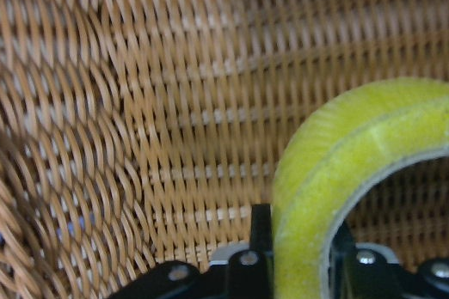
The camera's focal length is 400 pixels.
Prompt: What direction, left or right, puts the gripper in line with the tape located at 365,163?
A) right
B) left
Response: A

